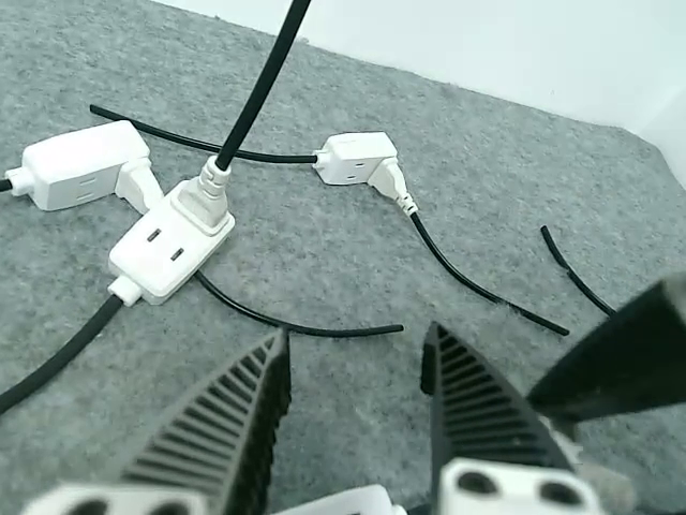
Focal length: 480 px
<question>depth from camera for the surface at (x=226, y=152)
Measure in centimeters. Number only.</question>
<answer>17.0</answer>
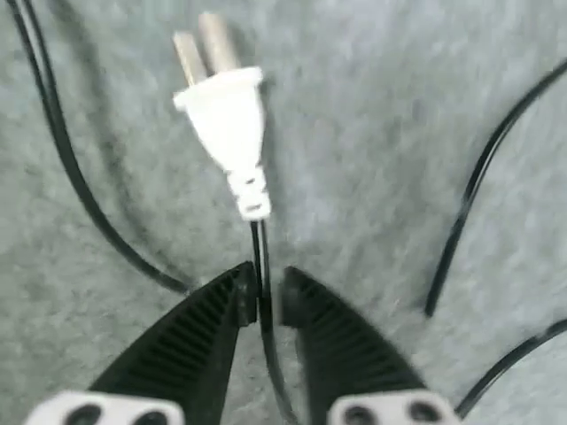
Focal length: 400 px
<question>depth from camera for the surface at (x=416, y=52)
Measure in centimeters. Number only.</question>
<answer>12.9</answer>
